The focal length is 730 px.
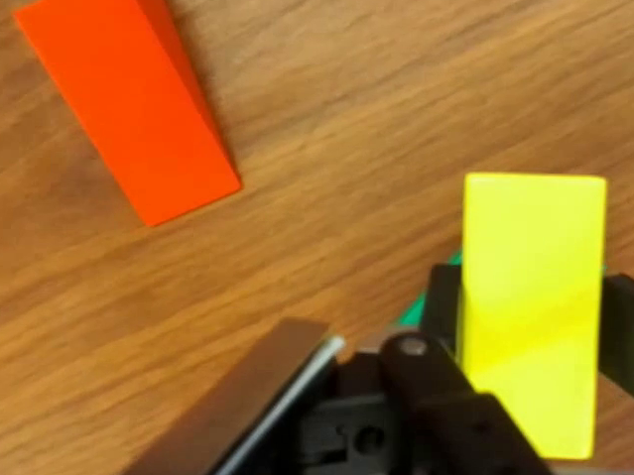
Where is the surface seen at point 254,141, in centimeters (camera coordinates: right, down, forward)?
(-1.7, -2.7, 20.6)

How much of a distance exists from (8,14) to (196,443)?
0.547 ft

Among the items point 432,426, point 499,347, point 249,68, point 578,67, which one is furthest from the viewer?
point 249,68

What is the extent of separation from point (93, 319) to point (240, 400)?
5.00 inches

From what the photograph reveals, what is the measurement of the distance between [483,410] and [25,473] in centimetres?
18.2

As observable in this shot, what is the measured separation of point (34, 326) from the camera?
228mm

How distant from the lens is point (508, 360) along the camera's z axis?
0.510 ft

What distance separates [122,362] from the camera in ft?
0.730

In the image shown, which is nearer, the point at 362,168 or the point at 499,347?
the point at 499,347

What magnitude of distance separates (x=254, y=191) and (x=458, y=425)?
0.126 metres

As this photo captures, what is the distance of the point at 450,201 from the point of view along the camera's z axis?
19.5cm

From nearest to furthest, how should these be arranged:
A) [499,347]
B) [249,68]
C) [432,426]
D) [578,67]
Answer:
[432,426]
[499,347]
[578,67]
[249,68]

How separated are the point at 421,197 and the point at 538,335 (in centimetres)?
5.7

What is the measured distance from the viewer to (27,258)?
22.6 centimetres

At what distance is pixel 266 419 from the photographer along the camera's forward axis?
103 mm

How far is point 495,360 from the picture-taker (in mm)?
156

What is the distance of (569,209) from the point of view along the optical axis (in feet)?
0.493

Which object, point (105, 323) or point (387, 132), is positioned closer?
point (387, 132)

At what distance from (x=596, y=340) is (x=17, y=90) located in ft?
0.566

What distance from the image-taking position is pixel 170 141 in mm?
200

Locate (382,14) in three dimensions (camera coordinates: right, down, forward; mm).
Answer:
(18, -60, 194)

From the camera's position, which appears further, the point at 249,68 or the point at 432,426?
the point at 249,68

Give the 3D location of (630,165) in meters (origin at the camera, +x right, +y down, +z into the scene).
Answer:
(0.082, -0.019, 0.183)
